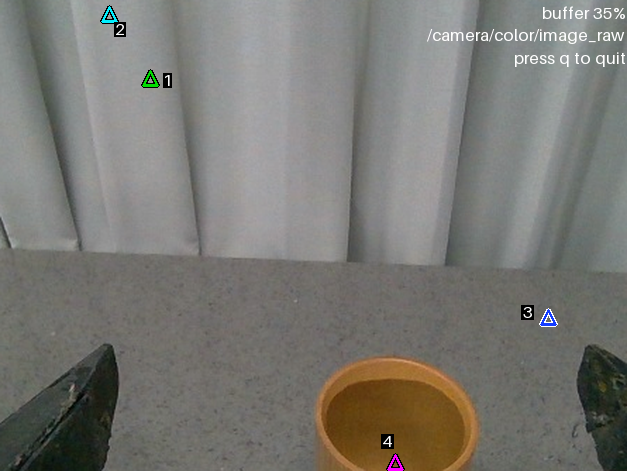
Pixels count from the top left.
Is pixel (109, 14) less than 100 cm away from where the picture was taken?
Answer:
yep
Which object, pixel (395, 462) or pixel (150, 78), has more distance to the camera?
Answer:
pixel (150, 78)
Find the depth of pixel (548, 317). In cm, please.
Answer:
56.2
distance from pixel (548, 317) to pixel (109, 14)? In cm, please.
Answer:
50.5
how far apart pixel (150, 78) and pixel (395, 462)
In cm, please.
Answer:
39.9
